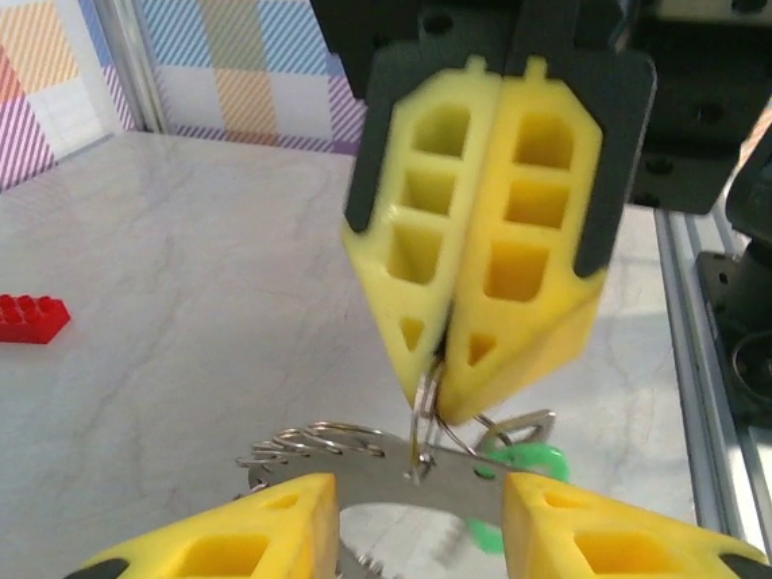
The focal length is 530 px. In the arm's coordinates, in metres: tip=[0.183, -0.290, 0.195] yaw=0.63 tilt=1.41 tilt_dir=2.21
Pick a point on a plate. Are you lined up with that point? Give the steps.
Plate: at (383, 479)
Going straight down, the gripper lands: below the picture
Gap right in the picture: about -0.008 m
Gap up in the picture: about 0.012 m
Picture right, in the arm's axes = (cos(yaw), sin(yaw)) = (cos(0.63), sin(0.63)) = (0.808, 0.589)
Picture up, in the arm's axes = (-sin(yaw), cos(yaw)) = (-0.589, 0.808)
Move = gap right * picture right + gap up * picture up = -0.008 * (0.808, 0.589) + 0.012 * (-0.589, 0.808) = (-0.014, 0.005) m
New position = tip + move = (0.183, -0.290) + (-0.014, 0.005) = (0.169, -0.285) m
Length of the move = sqrt((-0.014)^2 + 0.005^2) = 0.015 m
Lined up (within 0.02 m)? 0.015 < 0.02, so yes
